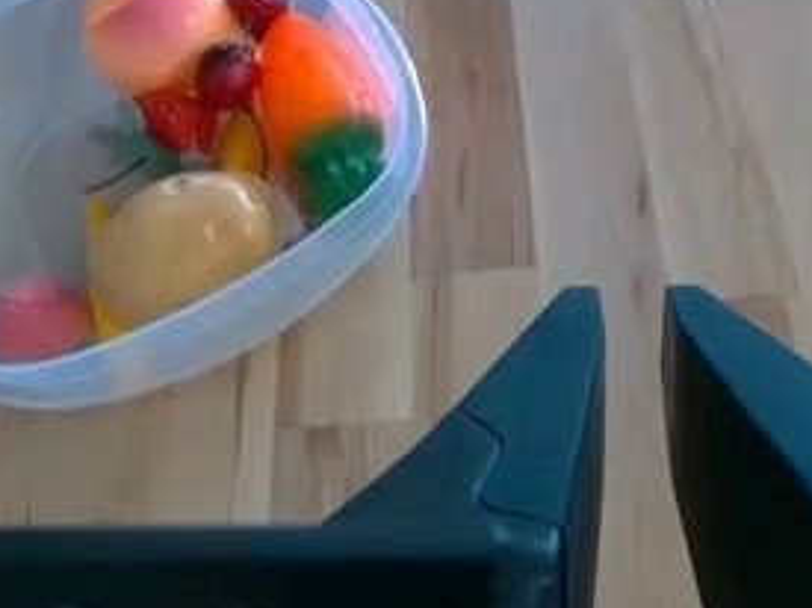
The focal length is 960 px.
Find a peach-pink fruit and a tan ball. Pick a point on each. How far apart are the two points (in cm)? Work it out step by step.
Peach-pink fruit: at (157, 22), depth ≈ 33.3 cm
Tan ball: at (190, 234), depth ≈ 28.6 cm
Gap across the image ≈ 7.6 cm
Depth gap = 33.3 − 28.6 = 4.7 cm
Distance = √(gap across the image² + depth gap²) = √(7.6² + 4.7²) = 8.9 cm
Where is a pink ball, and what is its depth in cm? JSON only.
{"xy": [39, 323], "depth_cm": 28.8}
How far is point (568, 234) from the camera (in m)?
0.34
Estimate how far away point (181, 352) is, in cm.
27.6
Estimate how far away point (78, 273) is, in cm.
32.3
